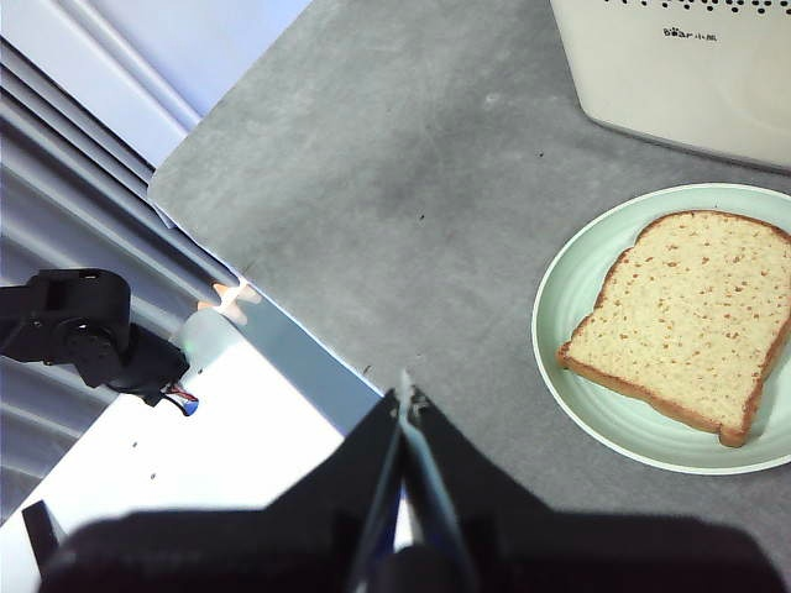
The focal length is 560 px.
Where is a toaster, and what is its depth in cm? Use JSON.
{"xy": [690, 74], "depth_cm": 35.1}
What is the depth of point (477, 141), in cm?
53.8
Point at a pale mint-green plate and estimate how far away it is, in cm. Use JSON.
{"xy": [622, 423], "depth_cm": 34.6}
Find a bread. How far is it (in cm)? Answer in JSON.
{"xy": [685, 330], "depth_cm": 34.5}
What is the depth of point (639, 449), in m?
0.33
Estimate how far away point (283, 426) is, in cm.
48.6
